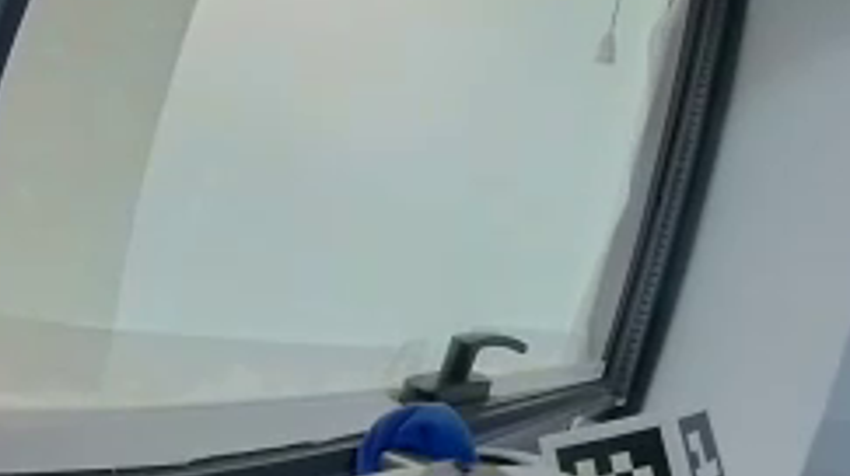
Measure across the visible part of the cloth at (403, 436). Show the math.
Real size ≈ 6.6 cm
Endpoints: (366, 439), (471, 432)
Size in the image = √((471 − 366)² + (439 − 432)²) = 105 px
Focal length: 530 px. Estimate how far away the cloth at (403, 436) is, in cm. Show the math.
Depth = focal length × real size ÷ size in the image = 530 × 6.6 ÷ 105 = 33.3 cm
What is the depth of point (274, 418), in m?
0.311
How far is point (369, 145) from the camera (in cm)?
35.9
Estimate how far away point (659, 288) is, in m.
0.755
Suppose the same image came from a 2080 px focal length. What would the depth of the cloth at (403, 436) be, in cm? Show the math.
Depth = focal length × real size ÷ size in the image = 2080 × 6.6 ÷ 105 = 130.7 cm
